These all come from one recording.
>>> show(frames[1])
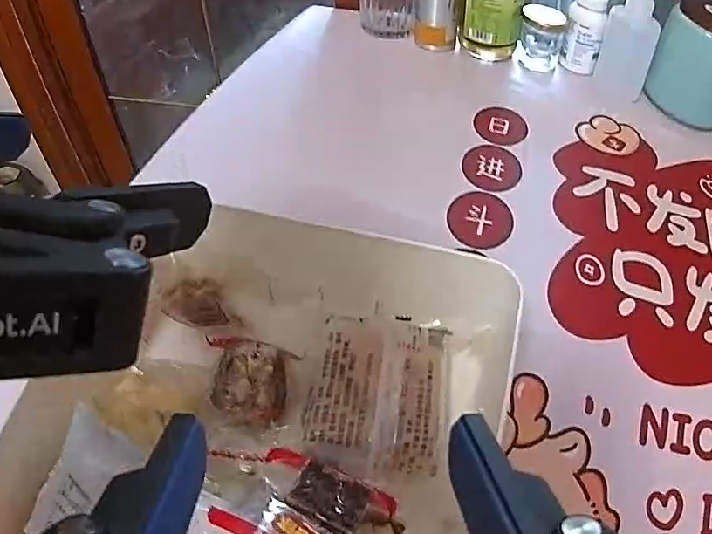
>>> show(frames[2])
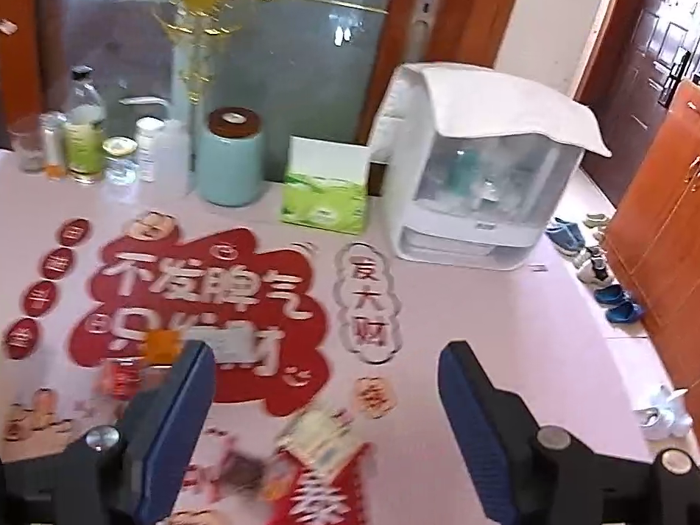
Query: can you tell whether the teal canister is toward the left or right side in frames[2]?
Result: left
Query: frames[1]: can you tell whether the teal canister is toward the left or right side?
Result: right
